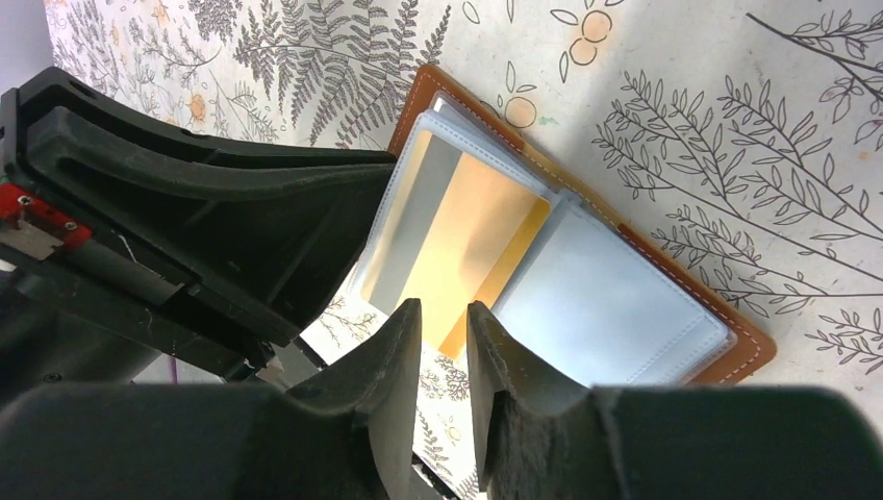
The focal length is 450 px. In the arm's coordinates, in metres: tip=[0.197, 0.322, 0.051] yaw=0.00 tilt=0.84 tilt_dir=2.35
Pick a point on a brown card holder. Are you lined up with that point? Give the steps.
Brown card holder: at (752, 351)
Spot straight below the gripper: (496, 281)
Offset right in the picture ≈ 0.083 m
Offset up in the picture ≈ -0.008 m
Picture right, in the arm's axes = (cos(yaw), sin(yaw)) = (cos(0.00), sin(0.00)) = (1.000, 0.000)
Picture up, in the arm's axes = (-sin(yaw), cos(yaw)) = (0.000, 1.000)
Move = offset right × picture right + offset up × picture up = 0.083 × (1.000, 0.000) + (-0.008) × (0.000, 1.000) = (0.083, -0.008) m
New position = tip + move = (0.197, 0.322) + (0.083, -0.008) = (0.280, 0.314) m
Distance to move = √(0.083² + (-0.008)²) = 0.083 m
Lined up (within 0.02 m)? 0.083 ≥ 0.02, so no
